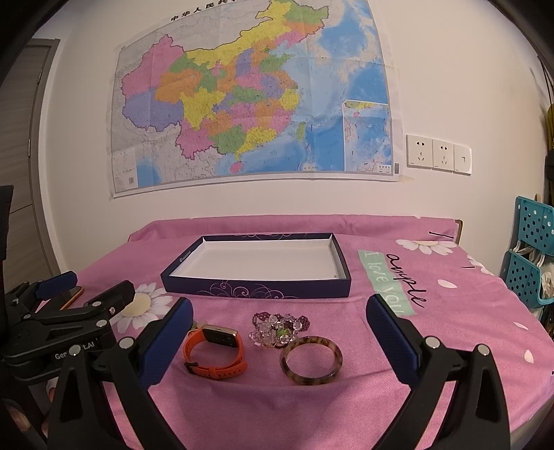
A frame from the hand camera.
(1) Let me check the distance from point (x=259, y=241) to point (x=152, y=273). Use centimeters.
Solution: 24.4 cm.
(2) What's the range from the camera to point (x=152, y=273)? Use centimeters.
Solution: 37.3 cm.
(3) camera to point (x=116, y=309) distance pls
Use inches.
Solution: 4.4 in.
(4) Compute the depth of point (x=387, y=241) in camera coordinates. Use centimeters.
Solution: 45.3 cm.
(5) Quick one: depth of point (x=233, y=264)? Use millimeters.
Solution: 405 mm.
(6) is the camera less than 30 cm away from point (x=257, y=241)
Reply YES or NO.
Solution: NO.
